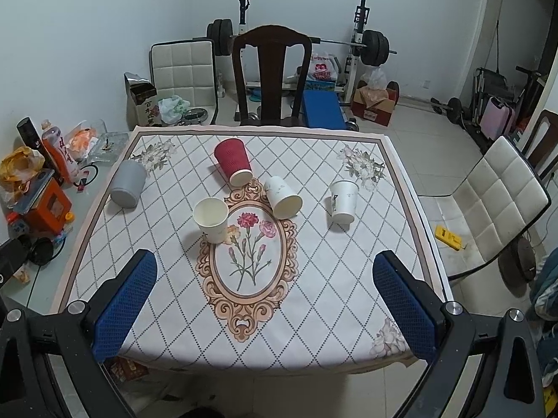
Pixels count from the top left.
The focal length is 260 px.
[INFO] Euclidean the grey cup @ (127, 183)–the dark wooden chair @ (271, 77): 100 cm.
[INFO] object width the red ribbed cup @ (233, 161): 8 cm.
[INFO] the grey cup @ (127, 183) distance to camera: 58 cm.
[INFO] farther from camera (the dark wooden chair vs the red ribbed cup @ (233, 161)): The dark wooden chair.
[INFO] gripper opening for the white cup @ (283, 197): 6 cm.
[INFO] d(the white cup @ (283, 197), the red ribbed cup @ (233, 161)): 17 cm.
